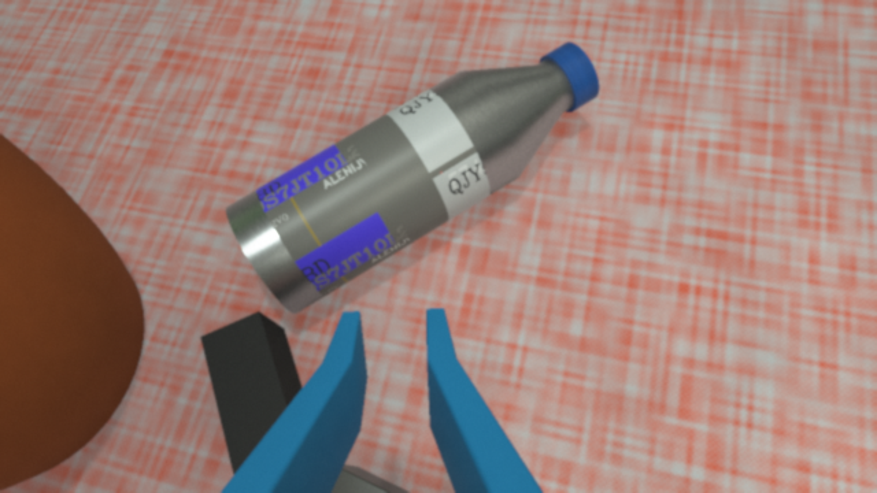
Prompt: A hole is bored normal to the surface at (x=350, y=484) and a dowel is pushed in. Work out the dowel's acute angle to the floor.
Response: About 89°

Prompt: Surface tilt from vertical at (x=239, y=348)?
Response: About 90°

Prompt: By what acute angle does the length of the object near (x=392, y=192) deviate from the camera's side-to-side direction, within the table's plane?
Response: About 31°

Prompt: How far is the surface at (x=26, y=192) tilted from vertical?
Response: About 3°

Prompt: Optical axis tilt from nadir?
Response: About 24°

